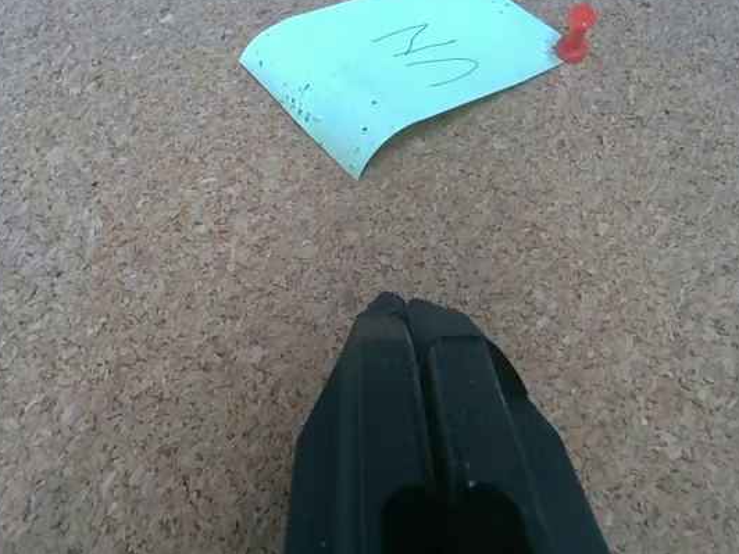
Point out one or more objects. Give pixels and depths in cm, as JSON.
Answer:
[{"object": "green note", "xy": [400, 61], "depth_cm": 14.2}]

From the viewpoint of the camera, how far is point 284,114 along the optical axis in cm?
13.6

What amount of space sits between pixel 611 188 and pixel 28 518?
0.13 m

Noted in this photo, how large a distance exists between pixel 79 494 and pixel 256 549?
0.107 ft

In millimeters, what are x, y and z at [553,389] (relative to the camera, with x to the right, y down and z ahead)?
(34, 21, 101)

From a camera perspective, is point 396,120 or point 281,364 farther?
point 396,120

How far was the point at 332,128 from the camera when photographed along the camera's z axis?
132mm

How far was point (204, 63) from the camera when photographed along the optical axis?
145 millimetres

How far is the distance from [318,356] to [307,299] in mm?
12

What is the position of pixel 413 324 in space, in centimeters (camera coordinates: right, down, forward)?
(0.7, 0.8, 8.9)

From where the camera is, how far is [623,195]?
12.2 centimetres

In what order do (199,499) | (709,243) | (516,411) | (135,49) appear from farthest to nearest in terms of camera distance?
(135,49) > (709,243) > (199,499) > (516,411)

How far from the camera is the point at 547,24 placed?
0.492 ft

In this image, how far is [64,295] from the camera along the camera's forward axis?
0.11m

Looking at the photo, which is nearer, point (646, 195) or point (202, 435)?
point (202, 435)

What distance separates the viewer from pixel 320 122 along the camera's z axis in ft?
0.44

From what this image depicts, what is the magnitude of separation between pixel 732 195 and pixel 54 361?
146mm

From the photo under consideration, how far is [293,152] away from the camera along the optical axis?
0.13 m
